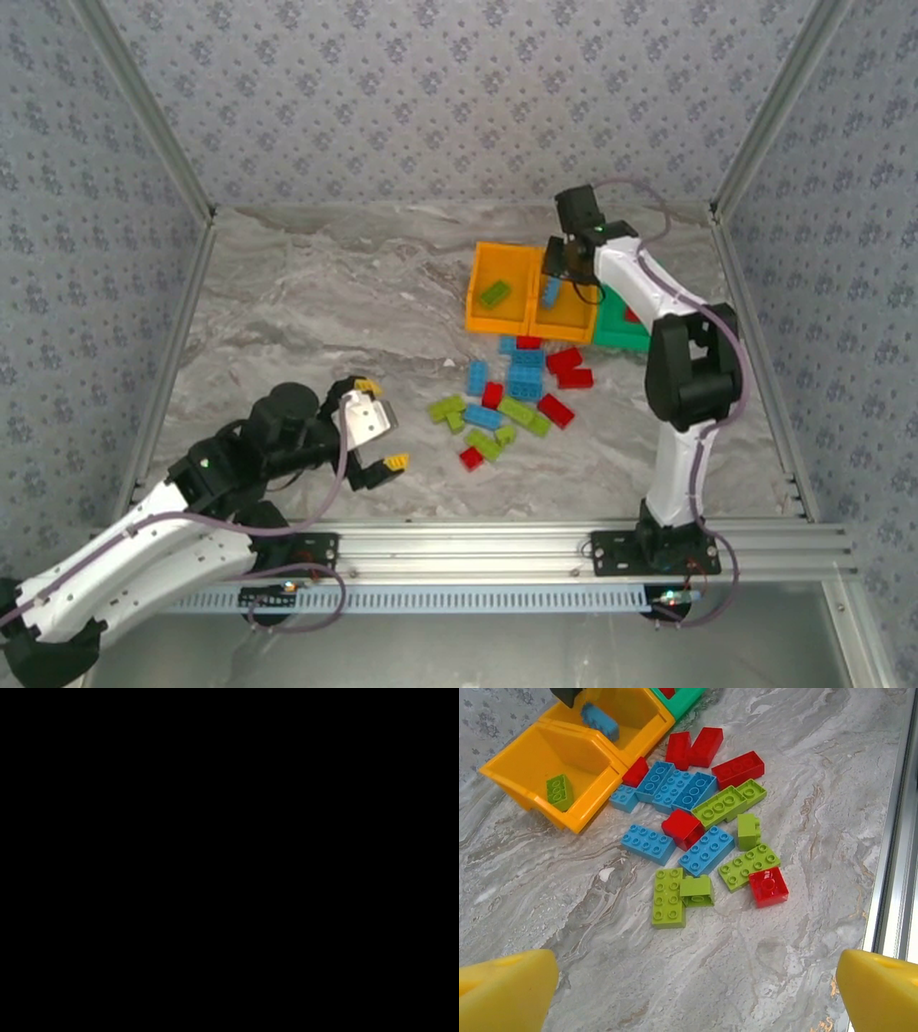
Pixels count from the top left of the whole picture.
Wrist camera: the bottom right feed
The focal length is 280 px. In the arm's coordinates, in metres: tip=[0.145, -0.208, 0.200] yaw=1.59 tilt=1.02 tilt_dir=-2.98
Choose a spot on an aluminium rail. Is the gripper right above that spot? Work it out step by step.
Aluminium rail: pixel (896, 868)
Spot straight below the gripper: (743, 1009)
Gap right in the picture ~ 0.167 m
Gap up in the picture ~ 0.128 m
Picture right, in the arm's axes = (cos(yaw), sin(yaw)) = (cos(1.59), sin(1.59)) = (-0.019, 1.000)
Picture up, in the arm's axes = (-sin(yaw), cos(yaw)) = (-1.000, -0.019)
Move = gap right * picture right + gap up * picture up = 0.167 * (-0.019, 1.000) + 0.128 * (-1.000, -0.019) = (-0.131, 0.165) m
New position = tip + move = (0.145, -0.208) + (-0.131, 0.165) = (0.014, -0.043) m
Distance to move = sqrt((-0.131)**2 + 0.165**2) = 0.211 m
Lined up (within 0.02 m)? 0.211 >= 0.02, so no
